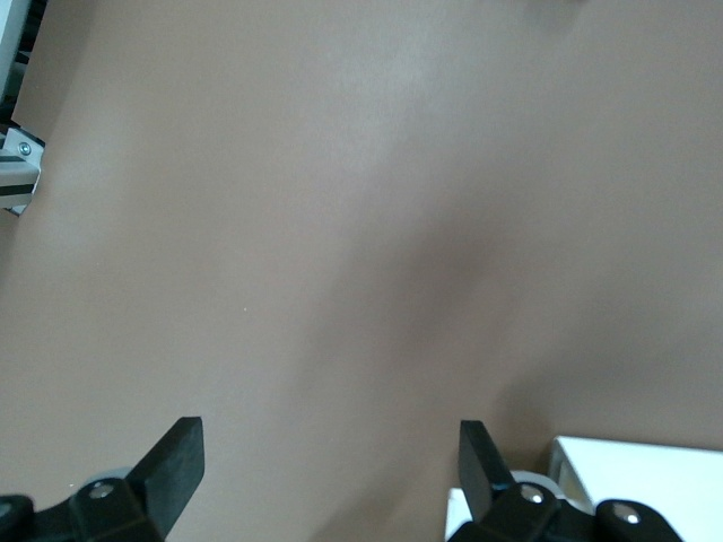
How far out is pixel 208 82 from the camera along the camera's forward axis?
0.38 m

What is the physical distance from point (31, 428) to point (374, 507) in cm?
40.3

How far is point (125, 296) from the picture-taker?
442 millimetres

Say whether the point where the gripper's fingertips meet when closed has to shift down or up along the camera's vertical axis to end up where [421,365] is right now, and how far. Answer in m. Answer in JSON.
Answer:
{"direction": "down", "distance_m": 0.031}

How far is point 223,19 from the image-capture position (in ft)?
1.19

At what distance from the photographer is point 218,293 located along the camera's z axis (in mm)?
430

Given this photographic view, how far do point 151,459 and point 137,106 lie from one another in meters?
0.37

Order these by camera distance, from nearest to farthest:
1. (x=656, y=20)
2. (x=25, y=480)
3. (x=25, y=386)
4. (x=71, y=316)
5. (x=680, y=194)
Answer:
(x=656, y=20), (x=680, y=194), (x=71, y=316), (x=25, y=386), (x=25, y=480)

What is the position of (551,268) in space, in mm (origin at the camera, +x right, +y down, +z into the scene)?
(168, -4, 391)

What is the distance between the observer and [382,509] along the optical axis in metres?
0.48

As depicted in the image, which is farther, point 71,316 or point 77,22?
point 71,316

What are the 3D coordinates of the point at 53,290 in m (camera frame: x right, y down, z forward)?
(-0.321, 0.019, 0.448)

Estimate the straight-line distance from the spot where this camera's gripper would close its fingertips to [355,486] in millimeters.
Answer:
355

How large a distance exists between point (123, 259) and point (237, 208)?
0.13 m

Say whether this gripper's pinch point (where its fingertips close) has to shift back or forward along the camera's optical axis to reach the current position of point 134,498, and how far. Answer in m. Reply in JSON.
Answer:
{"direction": "back", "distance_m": 0.055}

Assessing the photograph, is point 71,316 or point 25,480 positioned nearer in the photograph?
point 71,316

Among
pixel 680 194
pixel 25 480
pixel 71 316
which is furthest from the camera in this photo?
pixel 25 480

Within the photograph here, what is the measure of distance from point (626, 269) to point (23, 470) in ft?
2.27

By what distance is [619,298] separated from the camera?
0.39m

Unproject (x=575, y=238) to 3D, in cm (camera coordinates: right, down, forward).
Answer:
(18.6, -3.0, 38.2)

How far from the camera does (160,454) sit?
0.12m

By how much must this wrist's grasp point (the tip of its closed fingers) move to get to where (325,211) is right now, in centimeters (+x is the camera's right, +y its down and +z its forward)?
(-2.4, -11.5, 23.4)

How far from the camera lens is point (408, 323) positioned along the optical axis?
16.49 inches

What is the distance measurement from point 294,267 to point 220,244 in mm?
74

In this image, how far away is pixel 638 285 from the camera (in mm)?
387

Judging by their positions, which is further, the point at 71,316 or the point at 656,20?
the point at 71,316

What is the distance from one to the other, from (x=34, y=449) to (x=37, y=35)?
1.459 ft
